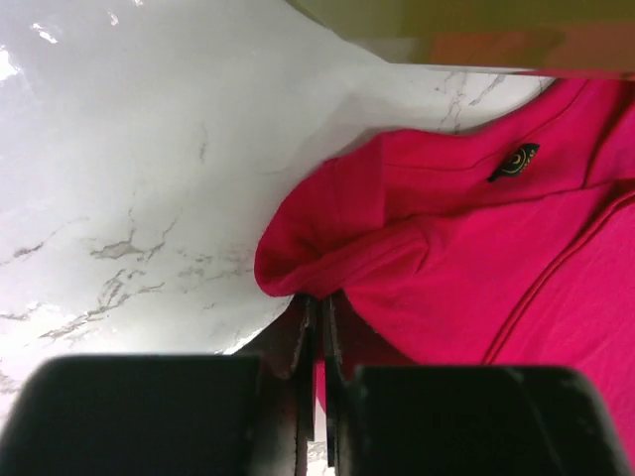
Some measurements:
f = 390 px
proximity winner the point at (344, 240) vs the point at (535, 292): the point at (344, 240)
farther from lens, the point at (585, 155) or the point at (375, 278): the point at (585, 155)
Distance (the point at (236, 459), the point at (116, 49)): 0.11 m
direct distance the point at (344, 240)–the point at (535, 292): 0.14 m
